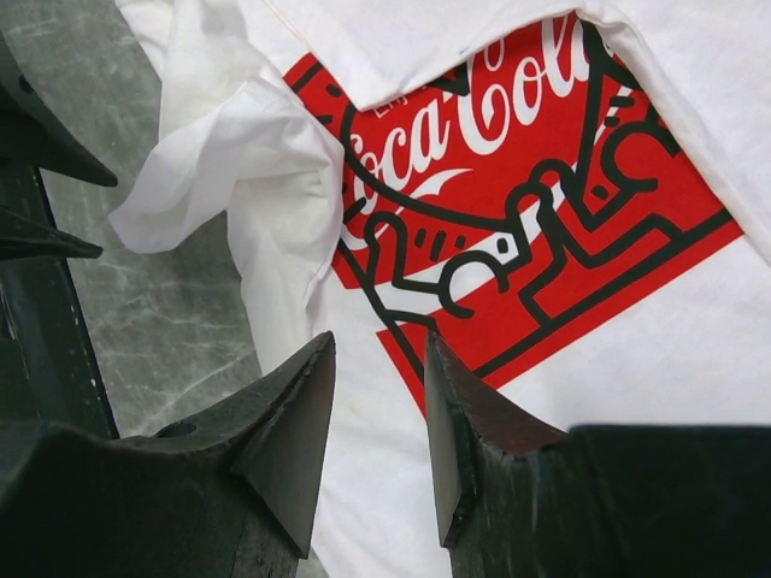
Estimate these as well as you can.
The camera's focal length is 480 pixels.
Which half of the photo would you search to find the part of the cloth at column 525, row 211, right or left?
right

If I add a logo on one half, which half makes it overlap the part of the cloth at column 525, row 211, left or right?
right

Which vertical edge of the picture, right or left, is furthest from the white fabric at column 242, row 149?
right

